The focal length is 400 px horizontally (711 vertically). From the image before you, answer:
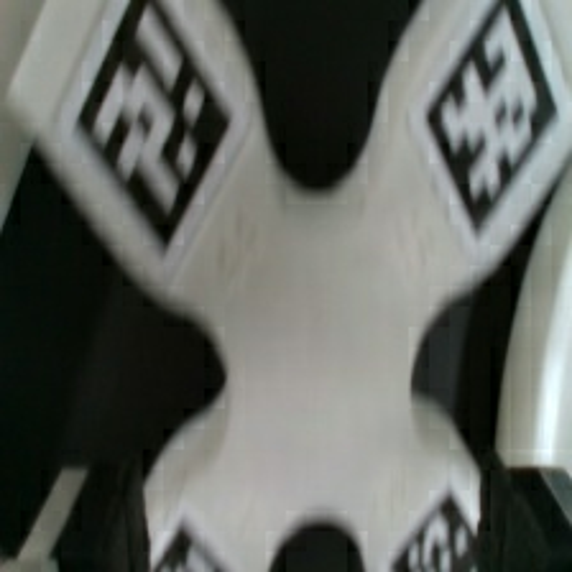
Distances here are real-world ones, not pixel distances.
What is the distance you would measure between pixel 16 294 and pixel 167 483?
6.3 centimetres

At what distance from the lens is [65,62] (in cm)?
6.7

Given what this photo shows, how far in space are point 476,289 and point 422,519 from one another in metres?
0.052

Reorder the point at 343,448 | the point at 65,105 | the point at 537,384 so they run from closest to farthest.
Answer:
1. the point at 65,105
2. the point at 343,448
3. the point at 537,384

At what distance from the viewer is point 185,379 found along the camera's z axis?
122 millimetres

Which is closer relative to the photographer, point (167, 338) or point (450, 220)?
point (450, 220)

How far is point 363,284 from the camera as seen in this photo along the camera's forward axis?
3.25 inches

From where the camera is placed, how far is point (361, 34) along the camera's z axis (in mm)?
133

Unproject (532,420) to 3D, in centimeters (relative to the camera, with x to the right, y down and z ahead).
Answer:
(6.8, 2.2, 11.4)

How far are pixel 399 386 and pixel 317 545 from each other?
4.9 centimetres

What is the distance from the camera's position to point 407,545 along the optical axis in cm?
10.1

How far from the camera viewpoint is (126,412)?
0.120 meters

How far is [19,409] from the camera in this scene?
0.386 feet

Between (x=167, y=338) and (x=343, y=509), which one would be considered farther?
(x=167, y=338)

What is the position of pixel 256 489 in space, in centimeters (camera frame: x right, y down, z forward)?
(-0.8, 2.7, 9.2)

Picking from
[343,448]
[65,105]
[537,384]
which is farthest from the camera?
[537,384]

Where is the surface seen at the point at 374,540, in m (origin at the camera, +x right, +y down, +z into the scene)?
(0.021, 0.036, 0.099)

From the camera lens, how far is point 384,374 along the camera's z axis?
3.46 inches

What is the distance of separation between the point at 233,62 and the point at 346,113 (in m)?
0.067

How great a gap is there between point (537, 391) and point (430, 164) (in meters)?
0.063

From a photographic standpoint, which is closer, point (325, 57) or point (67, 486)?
point (67, 486)

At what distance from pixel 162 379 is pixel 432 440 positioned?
77 millimetres

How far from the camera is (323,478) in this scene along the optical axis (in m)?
0.093
